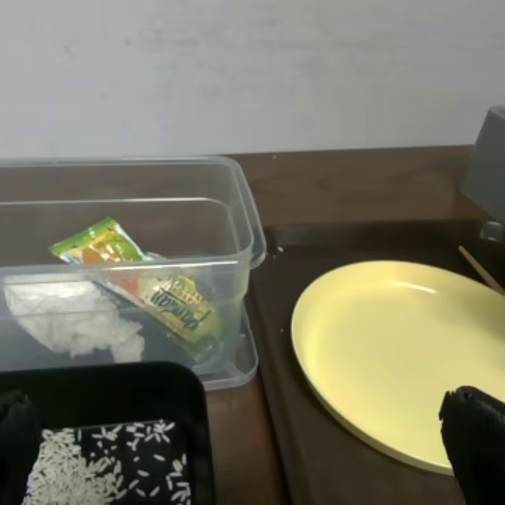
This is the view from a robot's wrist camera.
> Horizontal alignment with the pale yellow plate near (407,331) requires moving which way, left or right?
right
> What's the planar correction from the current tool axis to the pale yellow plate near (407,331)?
5.0 inches to the right and 5.1 inches down
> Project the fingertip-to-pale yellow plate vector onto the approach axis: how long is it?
8.1 inches
